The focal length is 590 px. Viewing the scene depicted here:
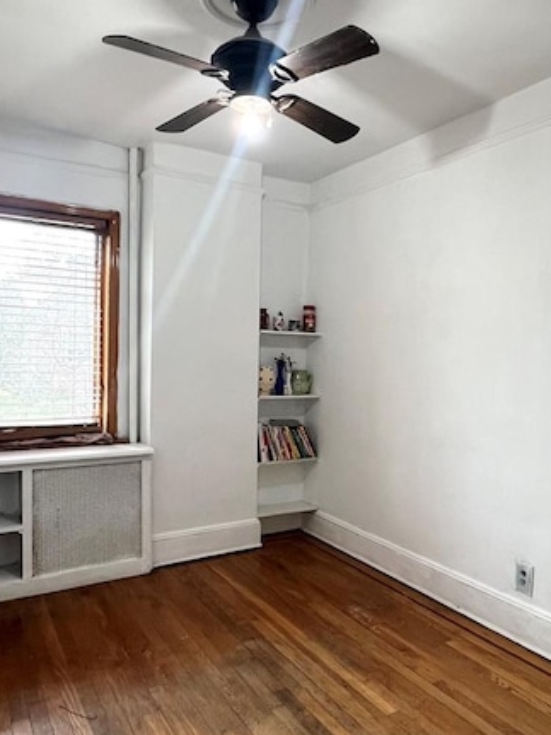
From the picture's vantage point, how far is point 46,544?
3329 mm

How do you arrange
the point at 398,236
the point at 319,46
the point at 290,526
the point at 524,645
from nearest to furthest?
the point at 319,46 < the point at 524,645 < the point at 398,236 < the point at 290,526

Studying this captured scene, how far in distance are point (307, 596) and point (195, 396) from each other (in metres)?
1.41

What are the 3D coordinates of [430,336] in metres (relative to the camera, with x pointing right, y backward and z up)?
(0.89, -3.32, 0.17)

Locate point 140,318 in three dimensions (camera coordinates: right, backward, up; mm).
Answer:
(-859, -3846, 314)

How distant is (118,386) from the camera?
3.87m

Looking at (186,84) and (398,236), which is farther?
(398,236)

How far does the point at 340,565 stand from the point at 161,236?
238 centimetres

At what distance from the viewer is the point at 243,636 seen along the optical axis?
2817 millimetres

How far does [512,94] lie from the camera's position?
2797mm

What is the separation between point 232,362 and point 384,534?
4.88 feet

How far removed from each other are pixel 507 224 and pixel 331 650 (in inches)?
86.6

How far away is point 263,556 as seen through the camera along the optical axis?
391 cm

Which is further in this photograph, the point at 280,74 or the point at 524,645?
the point at 524,645

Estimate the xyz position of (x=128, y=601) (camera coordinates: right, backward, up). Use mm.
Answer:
(-791, -3227, -1275)

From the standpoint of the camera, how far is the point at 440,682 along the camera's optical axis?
7.90ft

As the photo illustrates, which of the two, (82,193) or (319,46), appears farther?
(82,193)

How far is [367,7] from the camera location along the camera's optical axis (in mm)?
2135

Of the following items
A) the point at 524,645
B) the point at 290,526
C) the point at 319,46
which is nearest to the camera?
the point at 319,46

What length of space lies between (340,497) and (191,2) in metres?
3.04

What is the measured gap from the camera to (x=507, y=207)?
285 cm

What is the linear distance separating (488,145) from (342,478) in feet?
7.50

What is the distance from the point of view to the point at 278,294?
439 centimetres
